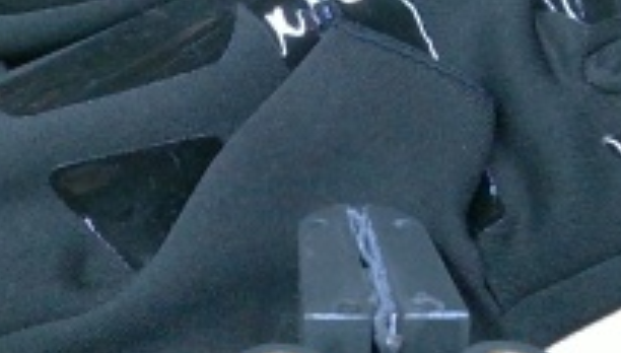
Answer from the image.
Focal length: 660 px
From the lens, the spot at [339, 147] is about 0.133 m away.
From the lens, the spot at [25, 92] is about 0.136 m away.
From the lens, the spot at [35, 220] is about 0.125 m away.
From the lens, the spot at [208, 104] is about 0.136 m away.
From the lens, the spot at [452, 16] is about 0.145 m away.
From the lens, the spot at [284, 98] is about 0.135 m away.
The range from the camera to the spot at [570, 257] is 0.128 m.
